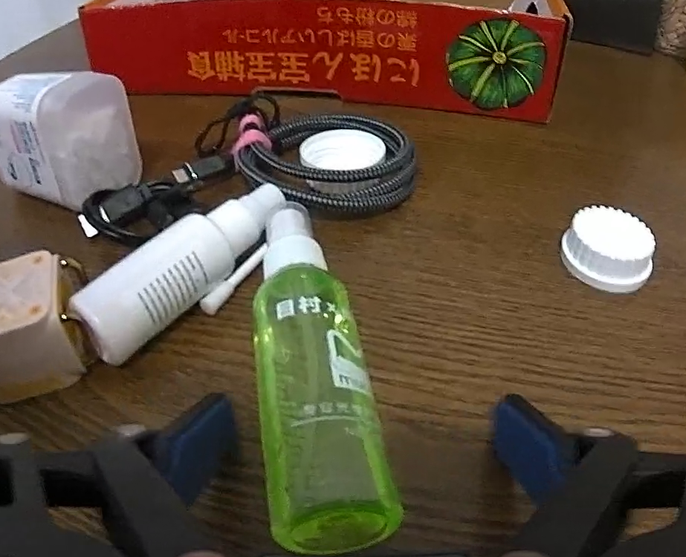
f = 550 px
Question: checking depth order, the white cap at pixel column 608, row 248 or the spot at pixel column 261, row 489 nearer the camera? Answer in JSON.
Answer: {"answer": "spot at pixel column 261, row 489"}

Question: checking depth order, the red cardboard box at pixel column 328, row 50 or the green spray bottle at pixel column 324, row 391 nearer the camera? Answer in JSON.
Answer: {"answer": "green spray bottle"}

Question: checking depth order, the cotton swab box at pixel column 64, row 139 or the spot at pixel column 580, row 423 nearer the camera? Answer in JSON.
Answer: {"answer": "spot at pixel column 580, row 423"}

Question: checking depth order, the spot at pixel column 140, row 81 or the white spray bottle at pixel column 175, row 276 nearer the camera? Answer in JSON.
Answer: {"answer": "white spray bottle at pixel column 175, row 276"}

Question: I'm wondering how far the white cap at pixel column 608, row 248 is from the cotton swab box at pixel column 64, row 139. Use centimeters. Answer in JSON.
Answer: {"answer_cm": 24.0}

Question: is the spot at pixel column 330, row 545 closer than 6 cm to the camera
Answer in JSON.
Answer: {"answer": false}

